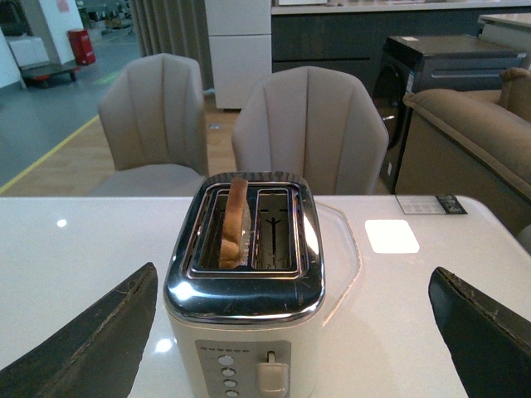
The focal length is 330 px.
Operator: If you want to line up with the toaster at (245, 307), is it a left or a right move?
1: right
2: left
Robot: 2
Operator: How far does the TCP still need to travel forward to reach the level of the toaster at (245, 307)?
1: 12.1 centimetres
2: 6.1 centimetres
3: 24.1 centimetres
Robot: 1
